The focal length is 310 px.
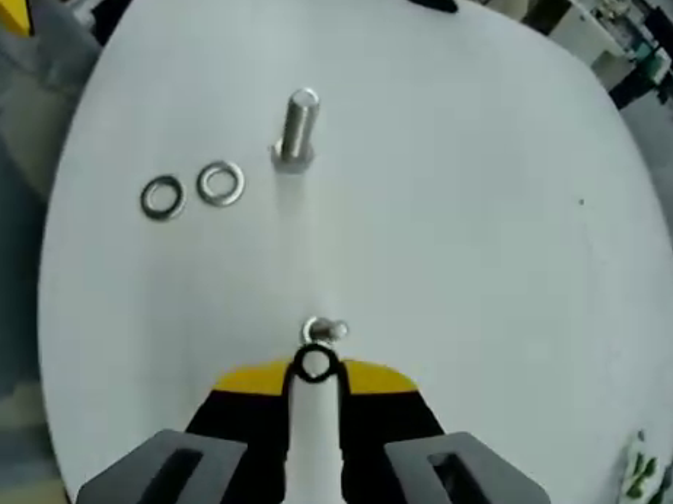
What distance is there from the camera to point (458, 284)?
233 mm

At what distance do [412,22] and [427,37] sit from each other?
0.118 ft

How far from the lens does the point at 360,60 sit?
284 mm

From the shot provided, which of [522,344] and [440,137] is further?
[440,137]

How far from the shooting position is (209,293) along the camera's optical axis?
0.186m

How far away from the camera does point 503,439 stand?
206mm

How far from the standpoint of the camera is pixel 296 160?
8.56 inches

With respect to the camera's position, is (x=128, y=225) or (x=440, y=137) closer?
(x=128, y=225)

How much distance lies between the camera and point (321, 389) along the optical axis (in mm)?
187

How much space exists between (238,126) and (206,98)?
45 mm

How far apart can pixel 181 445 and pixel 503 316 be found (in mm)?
256

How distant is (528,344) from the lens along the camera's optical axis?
236 mm

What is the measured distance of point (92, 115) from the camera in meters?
0.195

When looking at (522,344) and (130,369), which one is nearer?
(130,369)

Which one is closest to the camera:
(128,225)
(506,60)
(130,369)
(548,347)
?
(130,369)

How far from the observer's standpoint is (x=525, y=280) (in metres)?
0.254

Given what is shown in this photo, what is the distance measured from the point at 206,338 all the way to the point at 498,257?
0.244m

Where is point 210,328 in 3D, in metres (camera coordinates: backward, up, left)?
(-0.180, -0.050, 0.079)

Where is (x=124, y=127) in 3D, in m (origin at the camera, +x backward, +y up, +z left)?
(-0.201, 0.104, 0.178)

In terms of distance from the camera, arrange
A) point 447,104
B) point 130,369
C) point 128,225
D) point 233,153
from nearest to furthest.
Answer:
1. point 130,369
2. point 128,225
3. point 233,153
4. point 447,104

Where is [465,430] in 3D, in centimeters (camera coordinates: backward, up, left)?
(-20.1, -14.3, -10.5)

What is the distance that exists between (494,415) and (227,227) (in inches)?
10.29

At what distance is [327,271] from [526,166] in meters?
0.270
